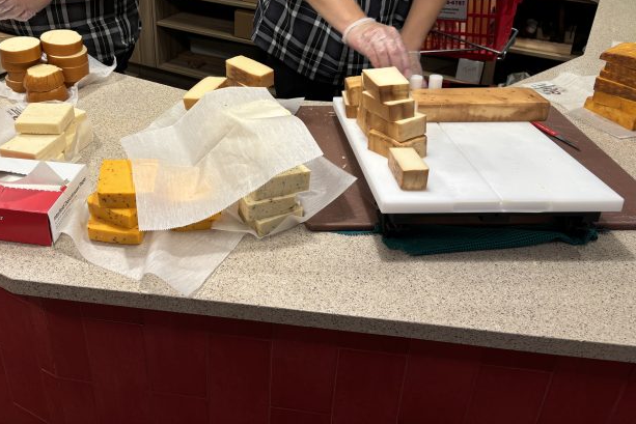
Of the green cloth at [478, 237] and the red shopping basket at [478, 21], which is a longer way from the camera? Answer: the red shopping basket
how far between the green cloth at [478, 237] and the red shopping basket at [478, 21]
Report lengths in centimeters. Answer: roughly 92.8 centimeters
